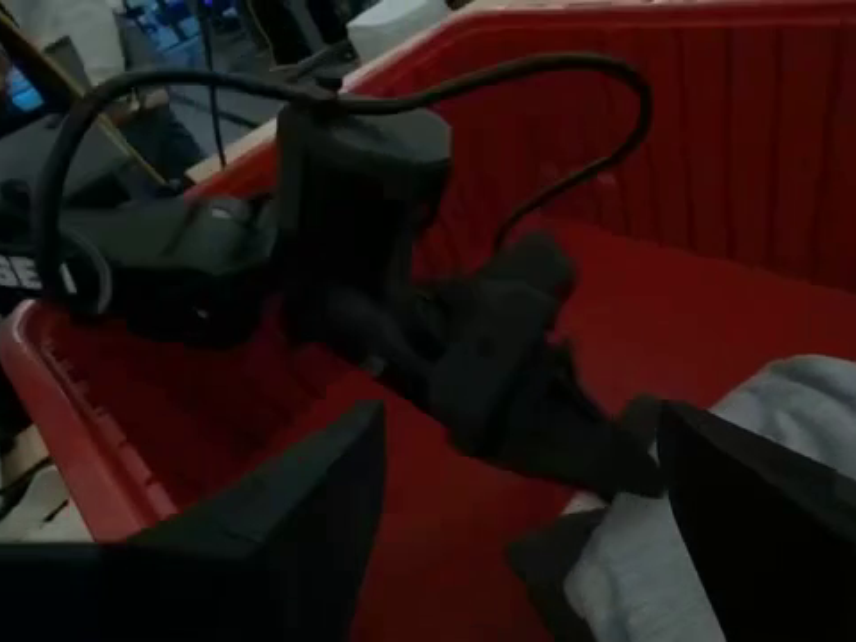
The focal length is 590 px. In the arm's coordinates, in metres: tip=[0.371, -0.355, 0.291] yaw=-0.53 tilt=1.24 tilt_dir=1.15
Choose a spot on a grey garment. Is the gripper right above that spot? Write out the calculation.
Grey garment: pixel (826, 444)
Where the gripper would land: below the image
Gap right in the image ~ 0.096 m
Gap up in the image ~ 0.083 m
Image right, in the arm's axes = (cos(yaw), sin(yaw)) = (cos(-0.53), sin(-0.53)) = (0.863, -0.506)
Image up, in the arm's axes = (-sin(yaw), cos(yaw)) = (0.506, 0.863)
Move = gap right * image right + gap up * image up = 0.096 * (0.863, -0.506) + 0.083 * (0.506, 0.863) = (0.125, 0.023) m
Goal = tip + move = (0.371, -0.355) + (0.125, 0.023) = (0.496, -0.332) m
Length of the move = sqrt(0.125**2 + 0.023**2) = 0.127 m
Lined up (within 0.02 m)? 0.127 >= 0.02, so no
